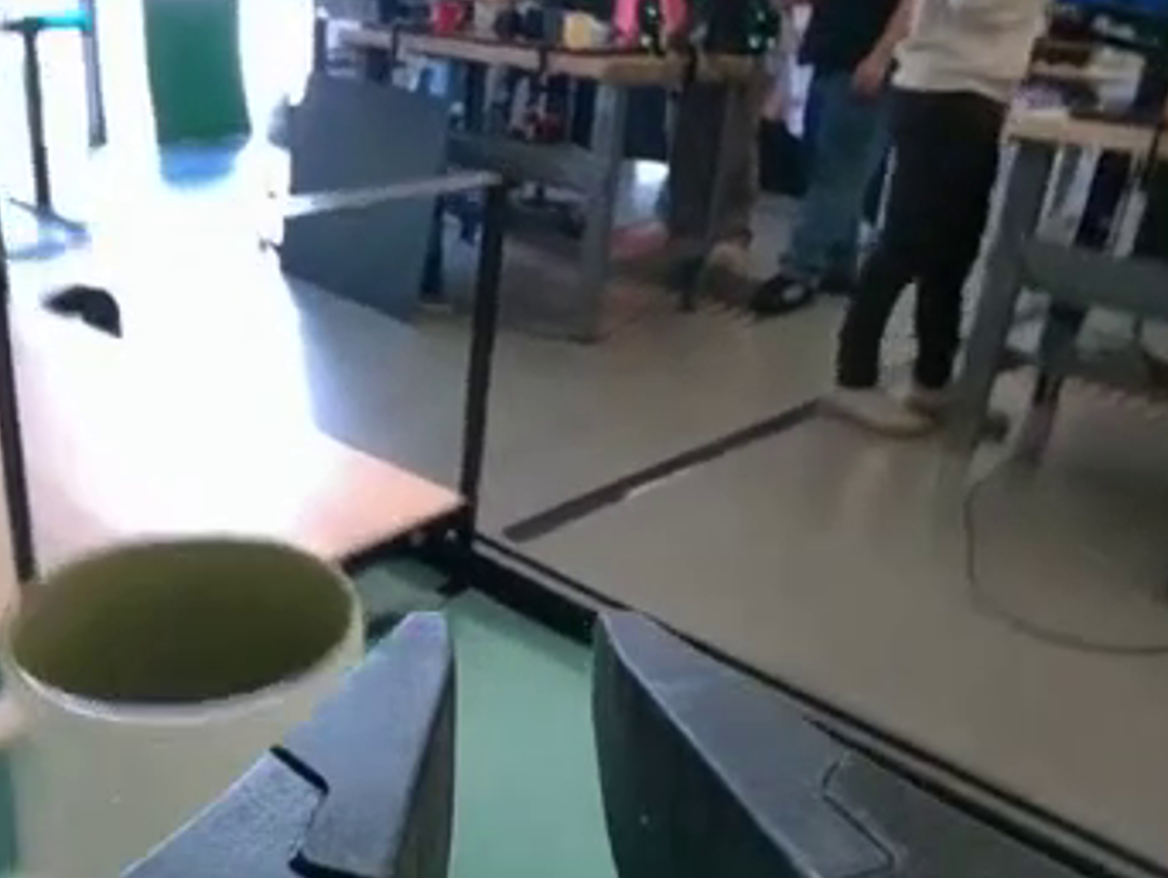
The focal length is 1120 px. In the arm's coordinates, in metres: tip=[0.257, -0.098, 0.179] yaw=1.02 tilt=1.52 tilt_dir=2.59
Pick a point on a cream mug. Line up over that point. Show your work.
Cream mug: pixel (186, 640)
Going straight down, the gripper lands: below the image
Error right in the image ≈ -0.087 m
Error up in the image ≈ 0.194 m
Image right, in the arm's axes = (cos(yaw), sin(yaw)) = (cos(1.02), sin(1.02)) = (0.523, 0.852)
Image up, in the arm's axes = (-sin(yaw), cos(yaw)) = (-0.852, 0.523)
Move = error right × image right + error up × image up = -0.087 × (0.523, 0.852) + 0.194 × (-0.852, 0.523) = (-0.211, 0.027) m
Goal = tip + move = (0.257, -0.098) + (-0.211, 0.027) = (0.046, -0.071) m
Distance to move = √((-0.211)² + 0.027²) = 0.213 m
Lined up already (within 0.02 m)? 0.213 ≥ 0.02, so no
